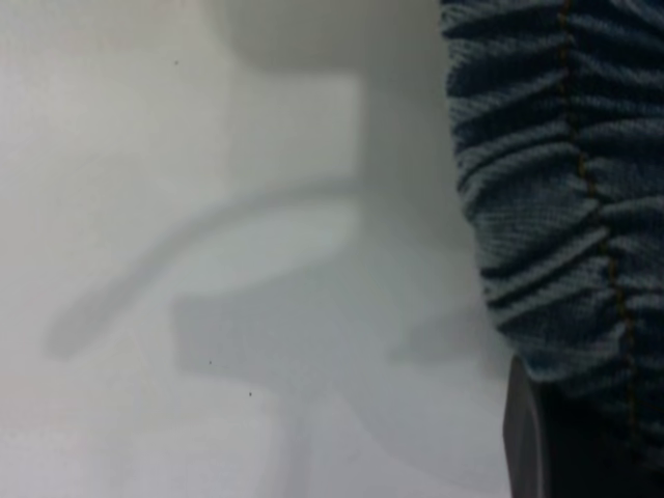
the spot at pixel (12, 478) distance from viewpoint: 24.7 centimeters
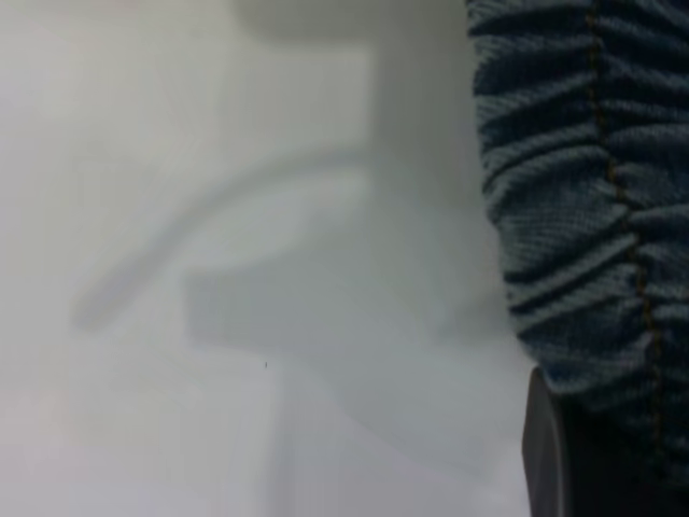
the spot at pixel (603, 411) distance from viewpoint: 11.1 centimeters
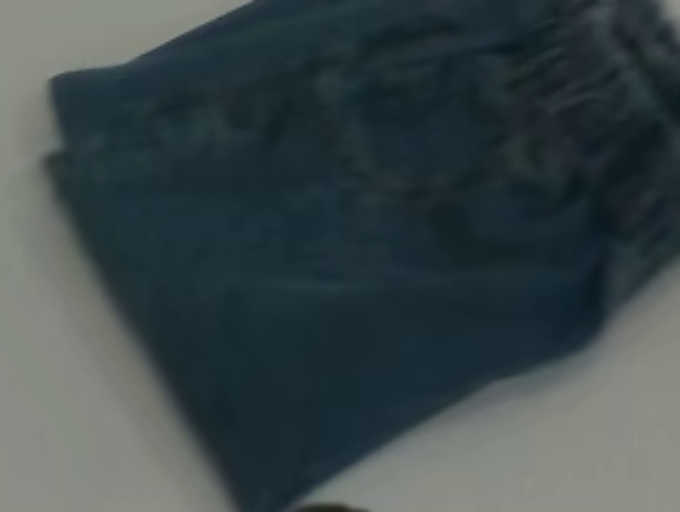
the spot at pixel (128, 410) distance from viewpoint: 59.6 centimeters
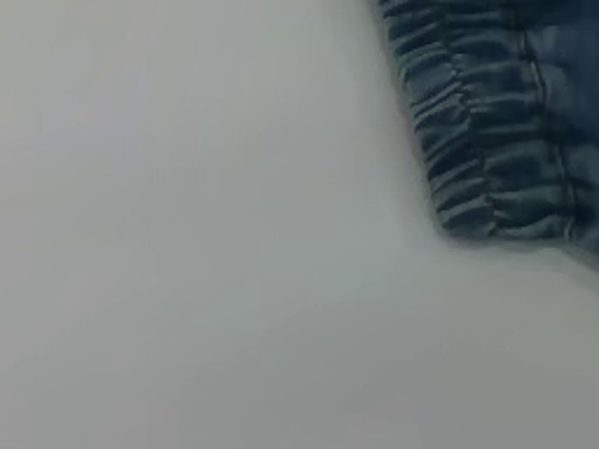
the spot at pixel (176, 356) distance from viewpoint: 62.5 centimeters
